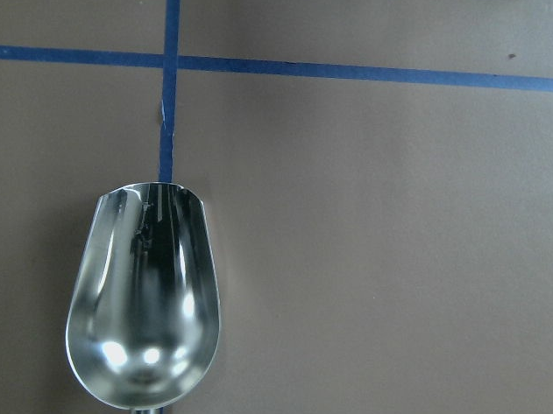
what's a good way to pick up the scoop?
grip it by the handle, which starts at the bottom edge of the view, and keep it level if there's anything in it.
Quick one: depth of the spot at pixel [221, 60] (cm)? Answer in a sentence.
The spot at pixel [221, 60] lies at roughly 30.1 centimeters from the camera.
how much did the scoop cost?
can't tell from the photo
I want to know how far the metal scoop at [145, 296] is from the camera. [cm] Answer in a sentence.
The metal scoop at [145, 296] sits 27.6 centimeters from the camera.
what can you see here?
a shiny metal scoop and blue tape lines on a plain brownish-grey surface.
